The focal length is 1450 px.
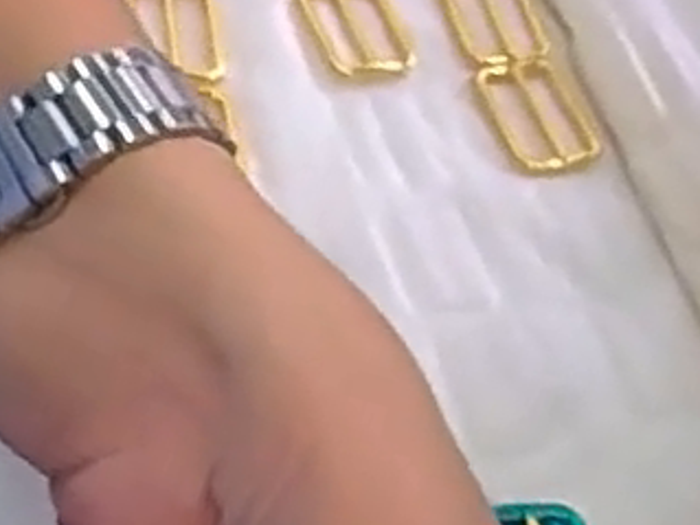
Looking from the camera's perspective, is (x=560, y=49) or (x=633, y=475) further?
(x=560, y=49)

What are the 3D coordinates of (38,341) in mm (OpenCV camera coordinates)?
(-53, 13, 245)

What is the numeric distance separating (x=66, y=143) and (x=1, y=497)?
127mm

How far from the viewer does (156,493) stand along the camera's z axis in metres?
0.244

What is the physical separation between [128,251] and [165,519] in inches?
1.82

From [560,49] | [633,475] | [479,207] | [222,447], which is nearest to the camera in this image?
[222,447]

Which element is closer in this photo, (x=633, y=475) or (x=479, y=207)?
(x=633, y=475)

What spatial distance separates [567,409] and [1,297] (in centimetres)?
19.0

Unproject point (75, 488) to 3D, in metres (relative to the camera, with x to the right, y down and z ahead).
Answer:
(-0.048, 0.039, 0.250)

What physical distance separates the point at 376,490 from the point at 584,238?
0.213 meters

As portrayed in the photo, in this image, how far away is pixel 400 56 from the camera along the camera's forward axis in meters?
0.470

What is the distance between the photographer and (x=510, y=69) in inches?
18.66

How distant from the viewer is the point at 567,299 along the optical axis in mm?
420

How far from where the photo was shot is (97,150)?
0.249 m

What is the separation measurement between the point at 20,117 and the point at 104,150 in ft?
0.053

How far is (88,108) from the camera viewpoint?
250mm

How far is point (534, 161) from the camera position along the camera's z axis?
17.77 inches

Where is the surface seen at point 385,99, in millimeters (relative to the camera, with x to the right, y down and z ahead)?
(11, -52, 459)

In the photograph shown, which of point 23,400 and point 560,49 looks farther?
point 560,49

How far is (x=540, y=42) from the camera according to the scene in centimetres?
48.3

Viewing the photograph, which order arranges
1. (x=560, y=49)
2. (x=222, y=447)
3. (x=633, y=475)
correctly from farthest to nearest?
(x=560, y=49) > (x=633, y=475) > (x=222, y=447)

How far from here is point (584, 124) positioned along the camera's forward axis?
46.2cm
